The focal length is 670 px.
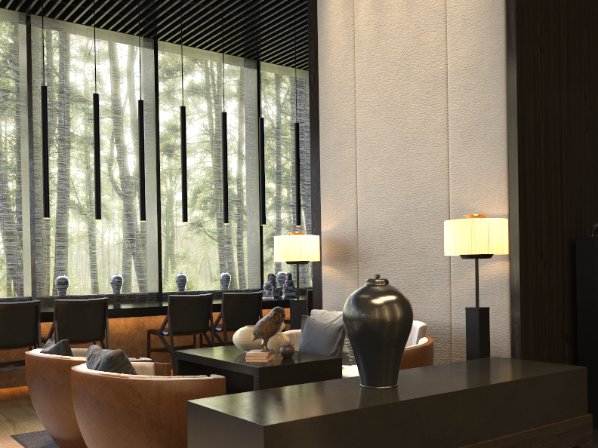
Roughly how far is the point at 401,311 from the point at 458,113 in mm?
2121

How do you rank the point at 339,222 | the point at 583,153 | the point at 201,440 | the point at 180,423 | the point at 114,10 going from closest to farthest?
1. the point at 201,440
2. the point at 180,423
3. the point at 583,153
4. the point at 339,222
5. the point at 114,10

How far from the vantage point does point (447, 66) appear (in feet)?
15.1

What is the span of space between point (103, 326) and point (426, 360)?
3184mm

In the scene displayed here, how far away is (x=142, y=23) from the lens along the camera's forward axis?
8.12 meters

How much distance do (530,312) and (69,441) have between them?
9.19 feet

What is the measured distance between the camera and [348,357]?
15.5 feet

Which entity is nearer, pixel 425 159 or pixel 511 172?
pixel 511 172

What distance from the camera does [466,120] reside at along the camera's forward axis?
4439 mm

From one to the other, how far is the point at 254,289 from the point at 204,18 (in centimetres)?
353

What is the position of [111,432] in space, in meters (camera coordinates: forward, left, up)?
(2.89, 0.82, -0.91)

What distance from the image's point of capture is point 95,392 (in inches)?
115

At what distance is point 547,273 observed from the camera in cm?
418

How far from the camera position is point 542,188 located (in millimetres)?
4200

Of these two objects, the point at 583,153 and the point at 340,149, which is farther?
the point at 340,149

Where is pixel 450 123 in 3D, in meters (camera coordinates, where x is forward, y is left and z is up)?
(4.56, -1.02, 0.68)

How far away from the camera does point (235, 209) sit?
24093mm

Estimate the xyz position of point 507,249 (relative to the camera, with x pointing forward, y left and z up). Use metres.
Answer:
(3.91, -1.23, -0.15)

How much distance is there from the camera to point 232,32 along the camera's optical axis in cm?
847

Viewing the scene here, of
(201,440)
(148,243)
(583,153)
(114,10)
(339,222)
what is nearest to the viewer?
(201,440)

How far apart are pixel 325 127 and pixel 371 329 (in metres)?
3.16

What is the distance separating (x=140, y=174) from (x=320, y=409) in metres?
5.10

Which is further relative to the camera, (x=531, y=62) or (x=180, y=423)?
(x=531, y=62)
